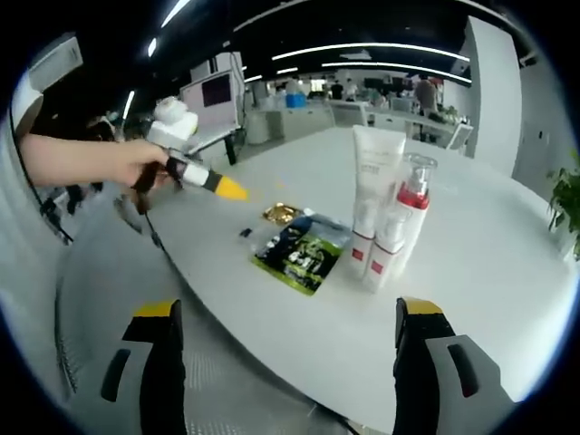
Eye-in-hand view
- how far away is the tall white tube at [373, 186] from the red collar at [413, 198]
- 0.051m
- Please tell me the depth of the red collar at [413, 198] as seen from the camera.
- 0.169m
- Can you tell if point [259, 199] is more than 0.6m away from the camera? (Y/N)
- N
- Which sits further from the lens, the tall white tube at [373, 186] or point [367, 77]?
- point [367, 77]
- What is the depth value of point [370, 303]?
- 0.211m
